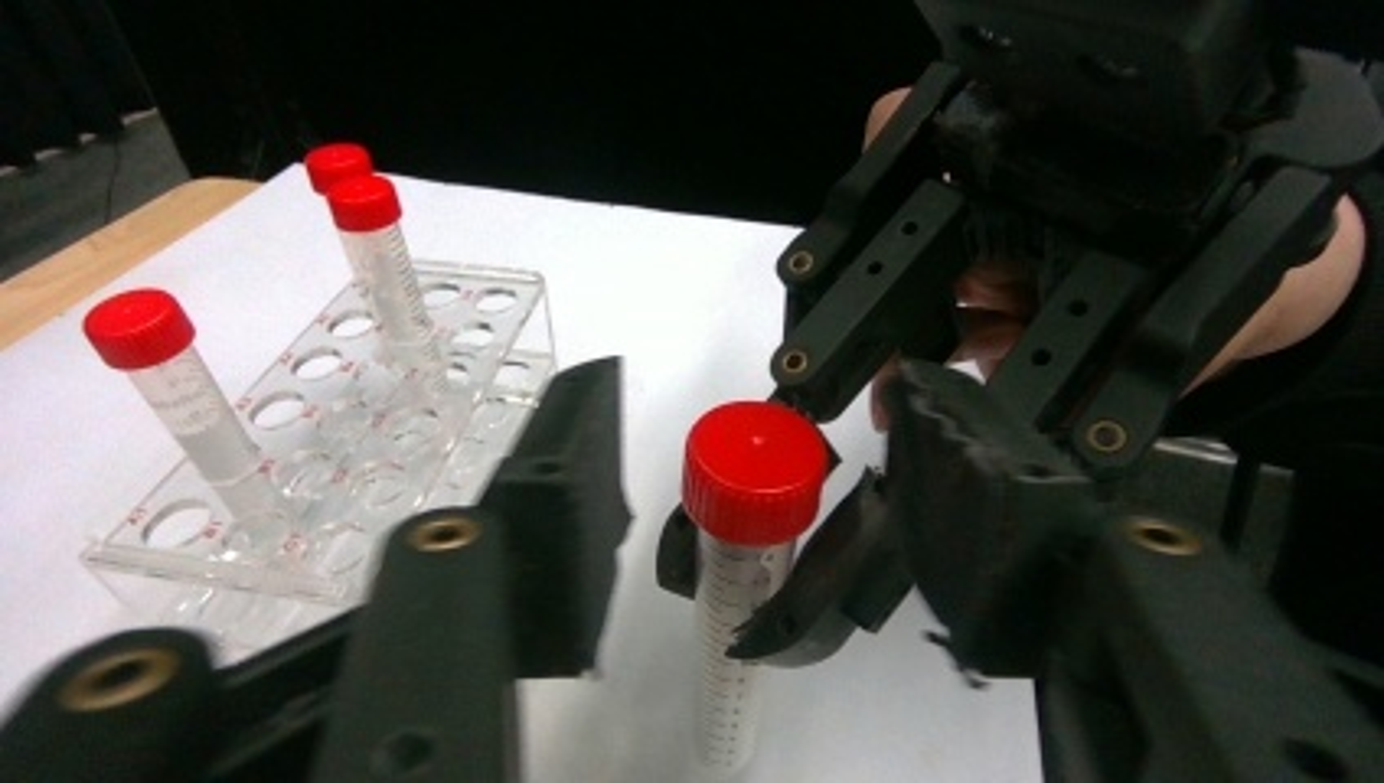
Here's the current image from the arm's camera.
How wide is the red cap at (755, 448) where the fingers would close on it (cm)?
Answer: 1.9 cm
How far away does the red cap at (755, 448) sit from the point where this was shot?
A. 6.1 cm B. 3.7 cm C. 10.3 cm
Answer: C.
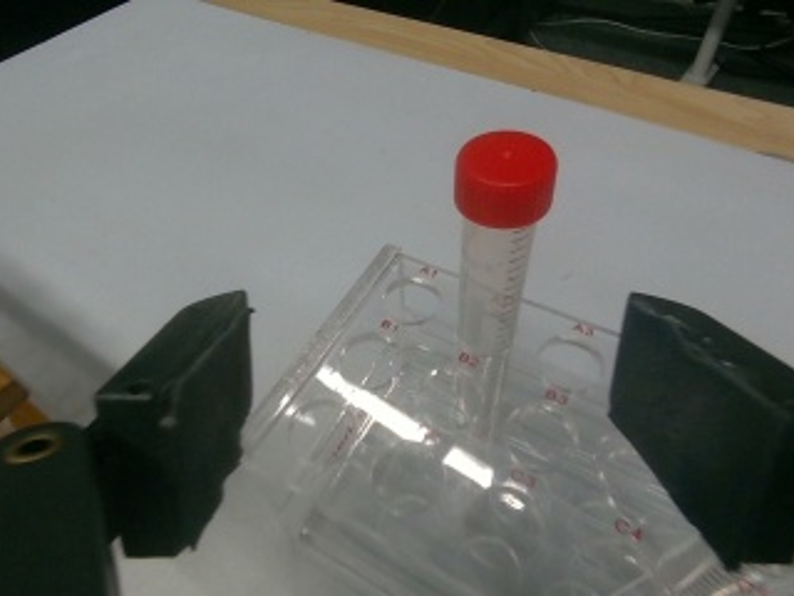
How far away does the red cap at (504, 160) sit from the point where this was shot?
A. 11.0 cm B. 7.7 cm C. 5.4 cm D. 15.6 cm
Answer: A.
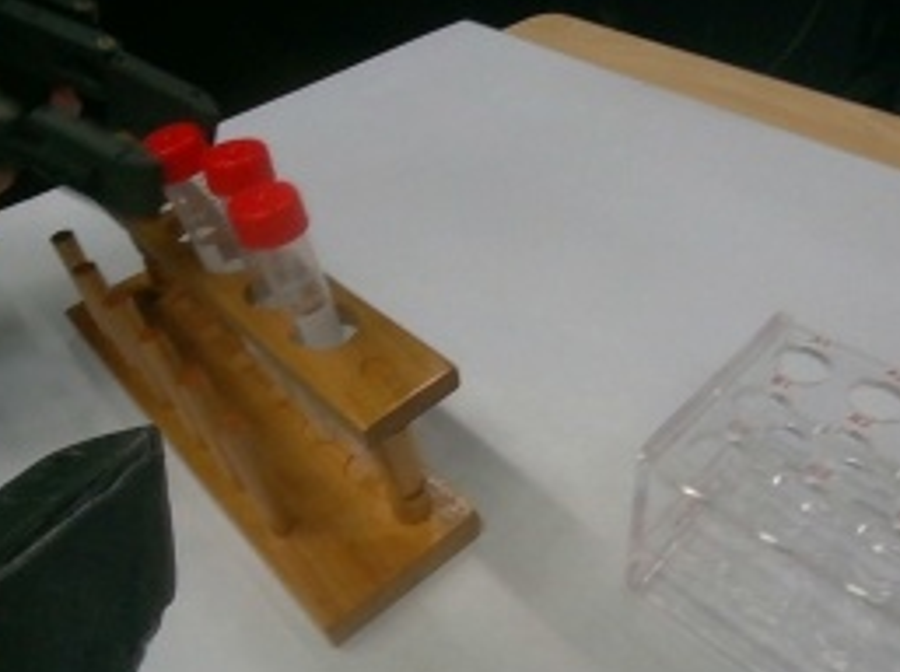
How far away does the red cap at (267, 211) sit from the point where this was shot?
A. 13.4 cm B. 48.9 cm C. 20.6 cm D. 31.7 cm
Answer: C.
